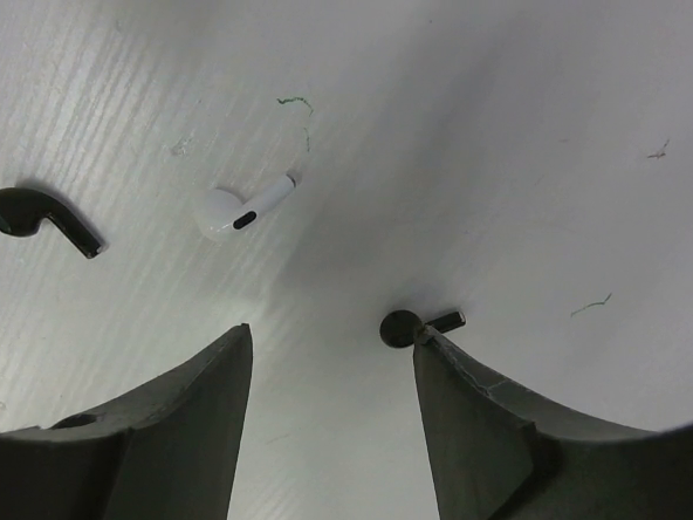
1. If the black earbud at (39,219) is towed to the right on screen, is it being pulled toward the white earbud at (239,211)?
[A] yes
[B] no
A
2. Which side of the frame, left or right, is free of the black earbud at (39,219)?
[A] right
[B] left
A
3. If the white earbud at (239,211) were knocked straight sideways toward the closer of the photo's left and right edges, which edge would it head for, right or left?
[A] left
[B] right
A
